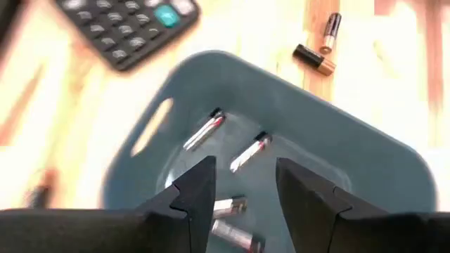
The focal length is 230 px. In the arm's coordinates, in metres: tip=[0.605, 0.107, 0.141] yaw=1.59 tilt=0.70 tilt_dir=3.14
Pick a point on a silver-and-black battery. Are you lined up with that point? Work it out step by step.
Silver-and-black battery: pixel (232, 206)
Spot straight below the gripper: (236, 189)
Offset right in the image: about -0.003 m
Offset up in the image: about -0.016 m
Image right, in the arm's axes = (cos(yaw), sin(yaw)) = (cos(1.59), sin(1.59)) = (-0.019, 1.000)
Image up, in the arm's axes = (-sin(yaw), cos(yaw)) = (-1.000, -0.019)
Move = offset right * image right + offset up * image up = -0.003 * (-0.019, 1.000) + (-0.016) * (-1.000, -0.019) = (0.016, -0.003) m
New position = tip + move = (0.605, 0.107) + (0.016, -0.003) = (0.621, 0.104) m
Distance to move = sqrt(0.016^2 + (-0.003)^2) = 0.016 m
Lined up (within 0.02 m)? 0.016 < 0.02, so yes
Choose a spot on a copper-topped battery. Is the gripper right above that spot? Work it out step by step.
Copper-topped battery: pixel (330, 34)
Spot straight below the gripper: (236, 189)
Offset right in the image: about 0.110 m
Offset up in the image: about 0.172 m
Image right, in the arm's axes = (cos(yaw), sin(yaw)) = (cos(1.59), sin(1.59)) = (-0.019, 1.000)
Image up, in the arm's axes = (-sin(yaw), cos(yaw)) = (-1.000, -0.019)
Move = offset right * image right + offset up * image up = 0.110 * (-0.019, 1.000) + 0.172 * (-1.000, -0.019) = (-0.174, 0.107) m
New position = tip + move = (0.605, 0.107) + (-0.174, 0.107) = (0.431, 0.214) m
Distance to move = sqrt((-0.174)^2 + 0.107^2) = 0.204 m
Lined up (within 0.02 m)? 0.204 >= 0.02, so no
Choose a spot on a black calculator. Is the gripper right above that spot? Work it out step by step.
Black calculator: pixel (129, 27)
Spot straight below the gripper: (236, 189)
Offset right in the image: about -0.110 m
Offset up in the image: about 0.157 m
Image right, in the arm's axes = (cos(yaw), sin(yaw)) = (cos(1.59), sin(1.59)) = (-0.019, 1.000)
Image up, in the arm's axes = (-sin(yaw), cos(yaw)) = (-1.000, -0.019)
Move = offset right * image right + offset up * image up = -0.110 * (-0.019, 1.000) + 0.157 * (-1.000, -0.019) = (-0.155, -0.113) m
New position = tip + move = (0.605, 0.107) + (-0.155, -0.113) = (0.450, -0.006) m
Distance to move = sqrt((-0.155)^2 + (-0.113)^2) = 0.192 m
Lined up (within 0.02 m)? 0.192 >= 0.02, so no
